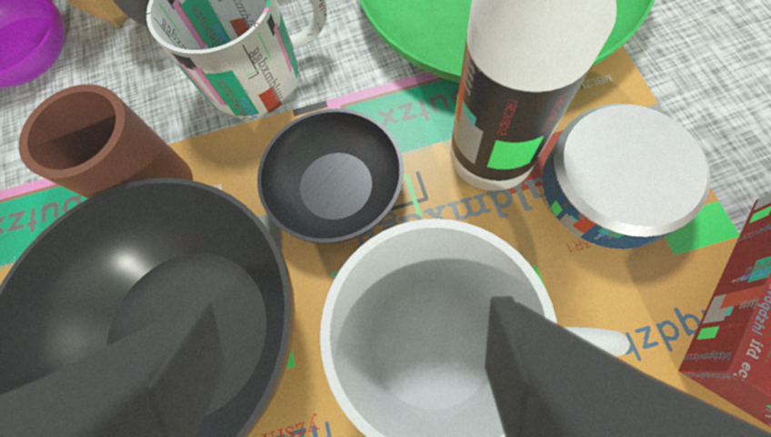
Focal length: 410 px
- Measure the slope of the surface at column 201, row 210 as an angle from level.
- 63 degrees
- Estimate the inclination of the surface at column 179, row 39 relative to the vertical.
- 1 degree
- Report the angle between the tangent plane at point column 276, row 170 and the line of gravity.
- 45 degrees
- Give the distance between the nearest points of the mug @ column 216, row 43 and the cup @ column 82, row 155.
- 4.1 cm
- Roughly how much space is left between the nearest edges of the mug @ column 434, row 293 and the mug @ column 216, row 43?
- 15.1 cm
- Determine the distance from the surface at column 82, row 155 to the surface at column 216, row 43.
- 12.9 cm
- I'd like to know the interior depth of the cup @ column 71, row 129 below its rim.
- 7.0 cm
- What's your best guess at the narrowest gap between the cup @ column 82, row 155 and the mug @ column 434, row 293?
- 14.2 cm
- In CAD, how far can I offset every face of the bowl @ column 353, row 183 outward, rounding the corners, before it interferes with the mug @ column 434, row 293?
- 2.9 cm
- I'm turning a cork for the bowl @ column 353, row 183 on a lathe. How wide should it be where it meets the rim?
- 8.8 cm
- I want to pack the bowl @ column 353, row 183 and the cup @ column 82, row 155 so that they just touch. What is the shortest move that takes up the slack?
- 5.6 cm
